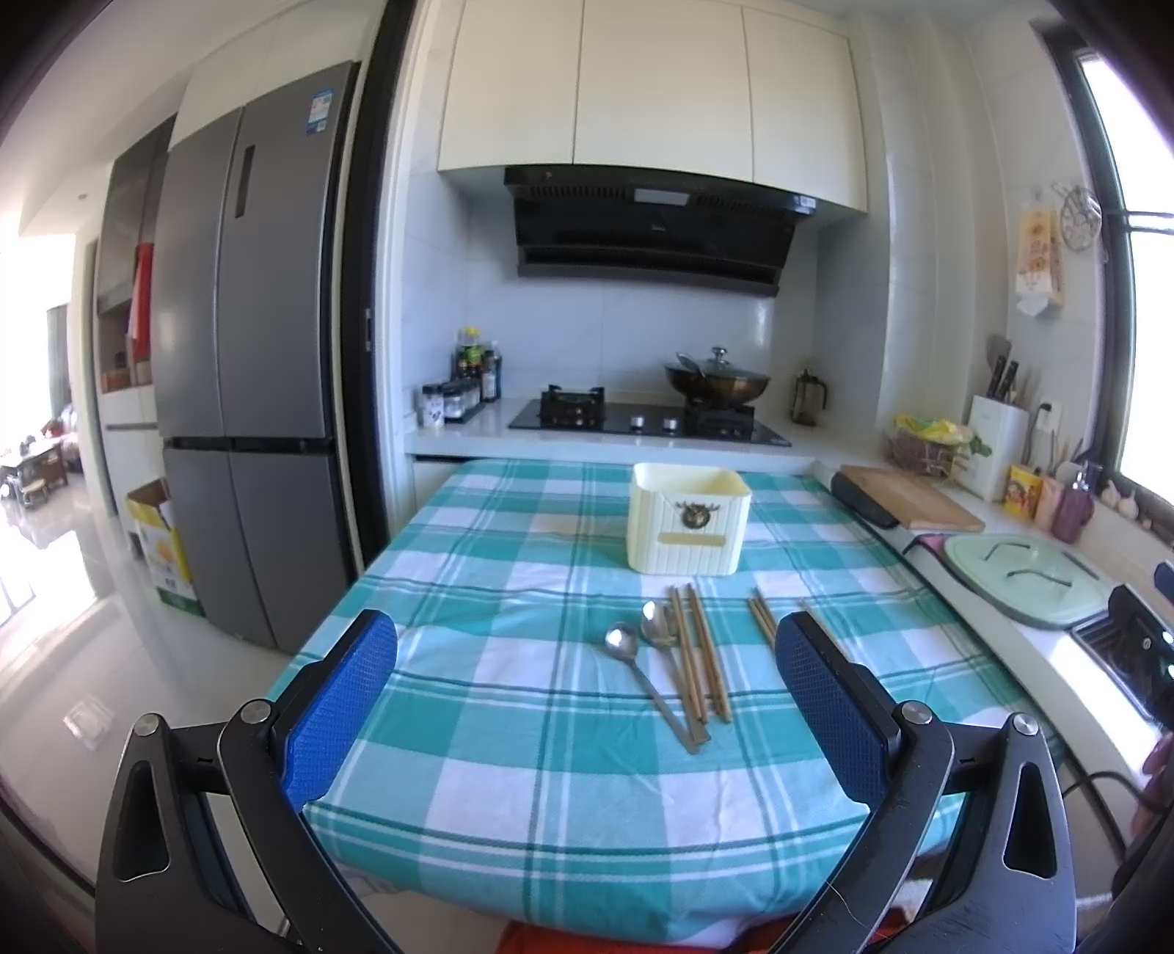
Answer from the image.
**Question:** Tell me if the cream utensil holder at (687, 514) is wider than 8.6 inches.
**Answer:** nope

**Question:** Which of the two, the metal spoon at (621, 641) or the fridge at (246, 207), is further from the camera?
**Answer:** the fridge

**Question:** Camera-to-cream utensil holder at (687, 514) range, in inches?
**Answer:** ~23.3 inches

